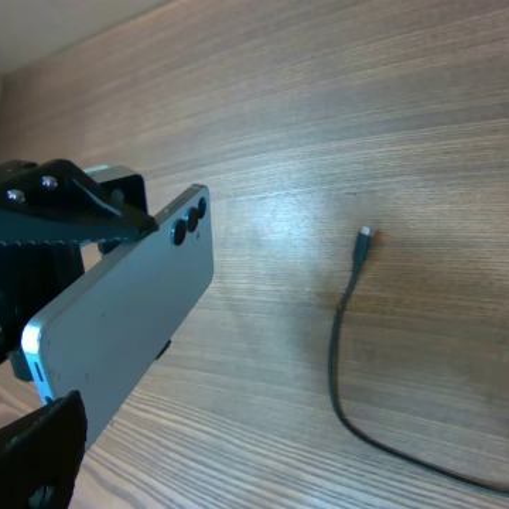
Question: Tell me the along-axis distance from the gripper's tips to the phone.
Answer: That'd be 3.3 inches.

Question: Is the phone further left than the gripper is? (yes/no)
Answer: yes

